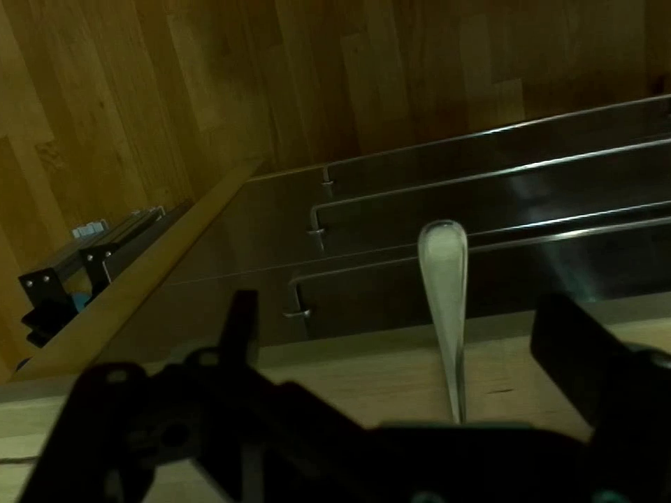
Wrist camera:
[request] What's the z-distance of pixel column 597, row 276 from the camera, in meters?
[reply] 0.333 m
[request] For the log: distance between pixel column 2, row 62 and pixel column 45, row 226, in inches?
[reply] 15.2 in
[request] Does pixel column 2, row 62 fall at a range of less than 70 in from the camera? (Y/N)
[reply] Y
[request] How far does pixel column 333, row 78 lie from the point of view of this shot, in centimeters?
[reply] 106.9 cm
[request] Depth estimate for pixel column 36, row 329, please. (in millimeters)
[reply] 984 mm
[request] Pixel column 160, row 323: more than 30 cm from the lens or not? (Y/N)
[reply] Y
